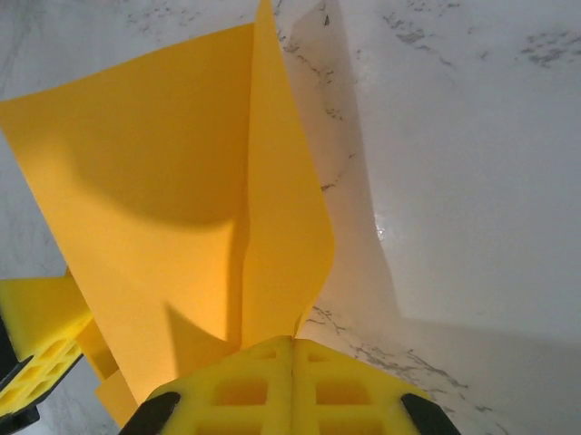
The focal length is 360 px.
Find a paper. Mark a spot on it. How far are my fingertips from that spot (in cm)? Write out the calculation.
Where the fingertips would meet: pixel (292, 358), depth ≈ 9.3 cm
Paper: pixel (162, 169), depth ≈ 10.7 cm
Forward = object depth - fingertip depth = 10.7 - 9.3 = 1.4 cm
Right of the fingertips ≈ -3.9 cm
Down from the fingertips ≈ -5.1 cm
Total distance = √(forward² + right² + down²) = √(1.4² + (-3.9)² + (-5.1)²) = 6.6 cm
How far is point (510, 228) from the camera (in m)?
0.075
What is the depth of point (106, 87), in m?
0.099
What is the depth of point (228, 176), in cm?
11.4
